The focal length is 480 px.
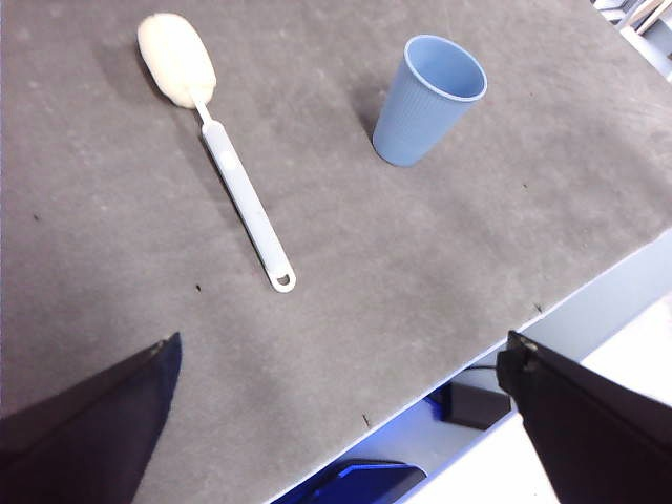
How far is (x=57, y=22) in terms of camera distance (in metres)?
0.439

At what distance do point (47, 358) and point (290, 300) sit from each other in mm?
164

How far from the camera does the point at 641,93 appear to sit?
0.781m

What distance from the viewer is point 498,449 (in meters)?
0.375

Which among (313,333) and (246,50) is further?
(246,50)

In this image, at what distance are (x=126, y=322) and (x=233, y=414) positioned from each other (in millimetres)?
95

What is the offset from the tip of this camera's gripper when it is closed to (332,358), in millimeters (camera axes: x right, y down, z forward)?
(-9, 54, 231)

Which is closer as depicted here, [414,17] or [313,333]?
[313,333]

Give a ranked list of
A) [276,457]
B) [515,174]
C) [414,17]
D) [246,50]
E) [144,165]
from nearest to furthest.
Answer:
[276,457] < [144,165] < [246,50] < [515,174] < [414,17]

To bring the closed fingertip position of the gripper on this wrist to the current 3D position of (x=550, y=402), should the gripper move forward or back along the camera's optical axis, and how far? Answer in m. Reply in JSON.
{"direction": "back", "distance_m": 0.024}

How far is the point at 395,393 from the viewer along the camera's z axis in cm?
36.7

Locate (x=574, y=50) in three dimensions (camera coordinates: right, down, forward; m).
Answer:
(0.373, -0.327, 0.775)

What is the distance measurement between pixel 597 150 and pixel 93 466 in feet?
2.302

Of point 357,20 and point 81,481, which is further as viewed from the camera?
point 357,20

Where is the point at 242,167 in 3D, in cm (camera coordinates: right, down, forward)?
(-8.7, -7.3, 40.6)

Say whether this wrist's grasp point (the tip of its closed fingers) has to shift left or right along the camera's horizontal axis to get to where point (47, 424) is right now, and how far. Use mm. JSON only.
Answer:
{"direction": "left", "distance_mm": 52}

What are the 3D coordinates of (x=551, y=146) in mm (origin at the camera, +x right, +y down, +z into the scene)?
(266, -136, 614)

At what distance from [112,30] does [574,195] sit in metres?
0.532

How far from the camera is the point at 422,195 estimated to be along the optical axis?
0.489 metres

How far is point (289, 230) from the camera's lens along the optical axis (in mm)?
410

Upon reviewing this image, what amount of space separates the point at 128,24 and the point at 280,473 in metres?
0.434

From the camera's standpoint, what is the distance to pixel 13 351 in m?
0.293

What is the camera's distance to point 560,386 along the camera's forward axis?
10.5 centimetres

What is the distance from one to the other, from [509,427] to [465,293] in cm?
11.9

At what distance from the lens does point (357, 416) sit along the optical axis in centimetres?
34.8

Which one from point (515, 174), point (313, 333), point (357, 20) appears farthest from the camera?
point (357, 20)

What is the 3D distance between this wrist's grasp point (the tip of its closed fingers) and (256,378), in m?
0.222
